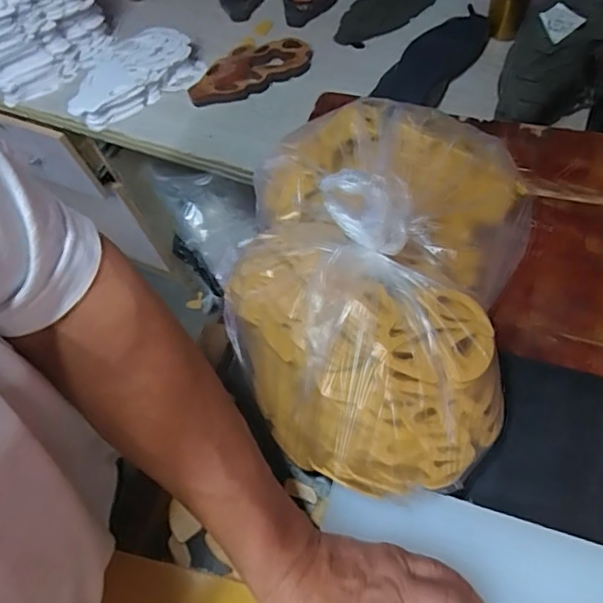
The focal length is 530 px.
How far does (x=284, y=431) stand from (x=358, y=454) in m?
0.075

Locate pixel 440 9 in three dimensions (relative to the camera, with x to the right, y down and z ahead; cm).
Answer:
(26.8, -56.5, 94.8)

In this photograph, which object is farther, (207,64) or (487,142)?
(207,64)

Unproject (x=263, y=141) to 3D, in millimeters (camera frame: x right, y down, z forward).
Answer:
(-60, -263, 850)

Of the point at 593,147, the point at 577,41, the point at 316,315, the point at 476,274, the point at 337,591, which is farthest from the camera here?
the point at 577,41

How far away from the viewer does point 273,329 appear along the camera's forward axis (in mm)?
457

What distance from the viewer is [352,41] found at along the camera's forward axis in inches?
37.51

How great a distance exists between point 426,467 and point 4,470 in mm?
273

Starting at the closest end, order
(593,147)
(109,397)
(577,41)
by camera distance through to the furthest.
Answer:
(109,397)
(593,147)
(577,41)

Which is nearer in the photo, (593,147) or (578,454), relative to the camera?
(578,454)

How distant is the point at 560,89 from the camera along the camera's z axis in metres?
0.692

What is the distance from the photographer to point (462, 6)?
0.931m

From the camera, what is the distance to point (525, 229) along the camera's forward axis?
0.526 metres

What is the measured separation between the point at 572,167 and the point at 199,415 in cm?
50.8

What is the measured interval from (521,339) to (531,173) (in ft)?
0.700

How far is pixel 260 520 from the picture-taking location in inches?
14.42

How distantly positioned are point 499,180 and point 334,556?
37.7cm

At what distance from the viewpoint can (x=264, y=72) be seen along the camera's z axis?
2.973ft

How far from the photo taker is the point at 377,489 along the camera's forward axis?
1.340 feet

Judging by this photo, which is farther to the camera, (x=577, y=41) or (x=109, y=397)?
(x=577, y=41)

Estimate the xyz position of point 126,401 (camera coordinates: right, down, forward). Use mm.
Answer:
(-102, 58, 331)

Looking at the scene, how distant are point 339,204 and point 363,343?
118 mm

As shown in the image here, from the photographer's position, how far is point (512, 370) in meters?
0.492
